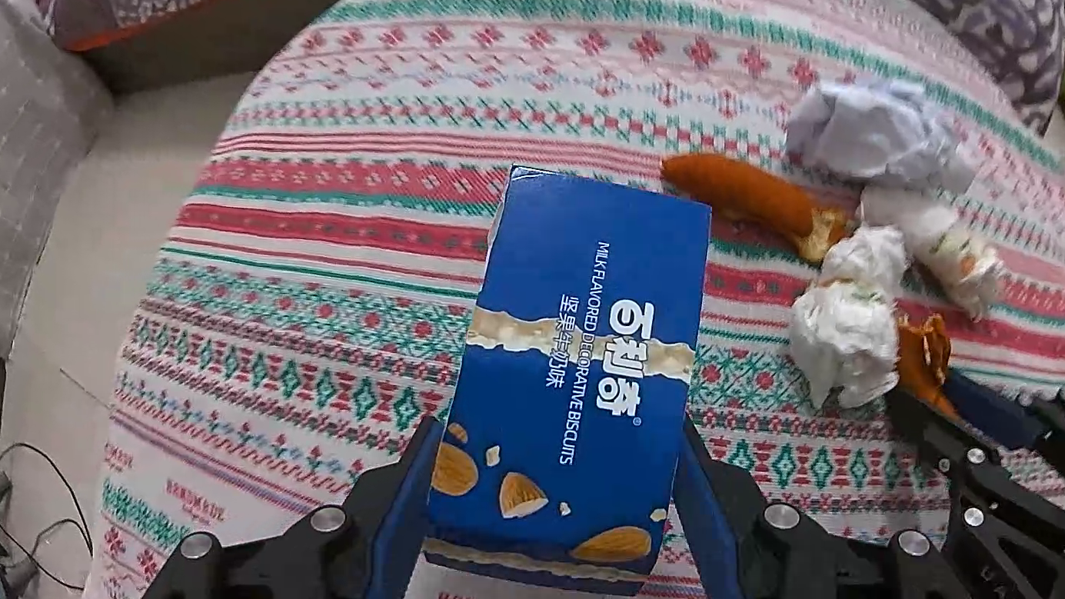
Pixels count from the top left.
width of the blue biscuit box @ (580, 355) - 5.3 centimeters
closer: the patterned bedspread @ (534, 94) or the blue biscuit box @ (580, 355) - the blue biscuit box
